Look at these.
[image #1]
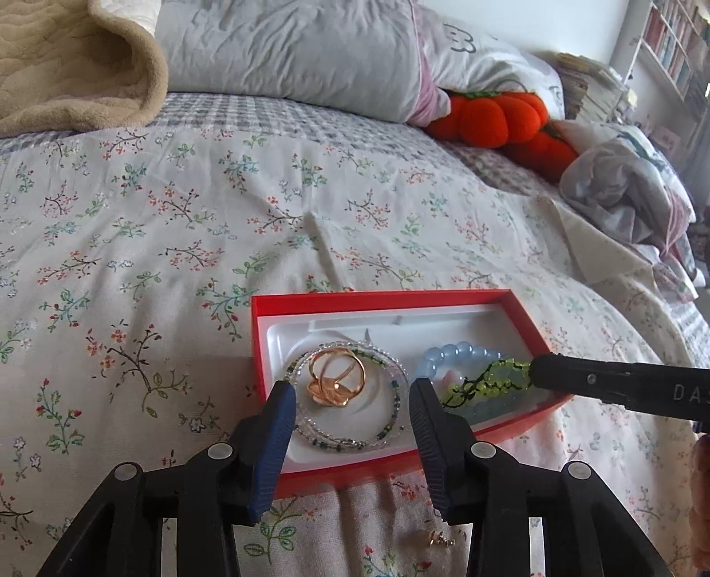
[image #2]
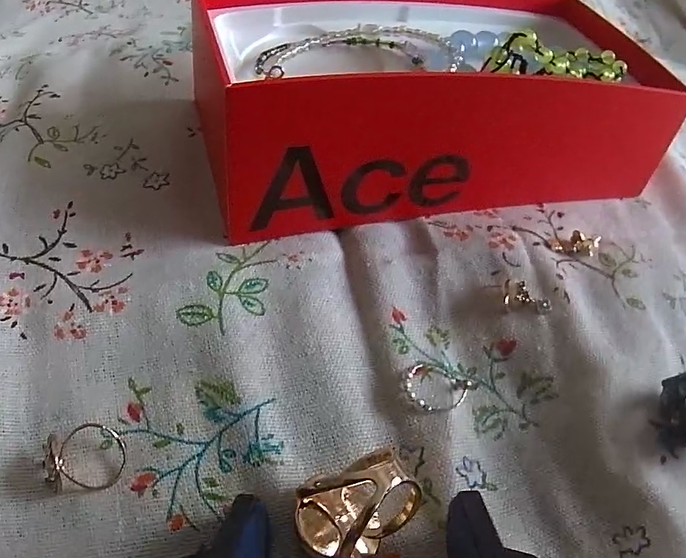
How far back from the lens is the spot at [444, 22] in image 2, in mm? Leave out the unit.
216
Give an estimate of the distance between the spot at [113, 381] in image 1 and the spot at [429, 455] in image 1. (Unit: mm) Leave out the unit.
176
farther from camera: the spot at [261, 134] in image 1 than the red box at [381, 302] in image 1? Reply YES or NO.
YES
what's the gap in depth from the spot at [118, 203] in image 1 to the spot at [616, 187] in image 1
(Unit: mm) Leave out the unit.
237
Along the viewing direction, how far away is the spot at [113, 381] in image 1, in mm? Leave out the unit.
149
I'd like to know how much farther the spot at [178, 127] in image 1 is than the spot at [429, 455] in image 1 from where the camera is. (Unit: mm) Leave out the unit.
234
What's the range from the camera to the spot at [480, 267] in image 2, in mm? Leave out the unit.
171
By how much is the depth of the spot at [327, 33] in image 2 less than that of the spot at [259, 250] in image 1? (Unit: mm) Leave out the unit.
89
